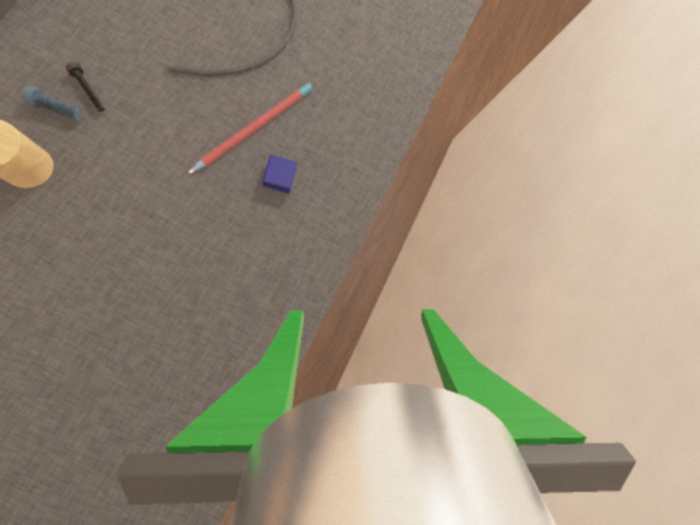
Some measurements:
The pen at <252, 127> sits 33.2 centimeters from the camera.
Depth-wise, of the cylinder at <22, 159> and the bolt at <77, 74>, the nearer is the cylinder.
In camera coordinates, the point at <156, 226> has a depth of 30.6 centimeters.
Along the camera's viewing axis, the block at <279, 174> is 32.0 centimeters out.
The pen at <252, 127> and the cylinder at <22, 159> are 17.2 centimeters apart.
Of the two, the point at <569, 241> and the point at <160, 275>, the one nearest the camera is the point at <160, 275>.
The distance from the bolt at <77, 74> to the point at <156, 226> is 14.6 centimeters.
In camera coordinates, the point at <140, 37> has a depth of 32.9 centimeters.
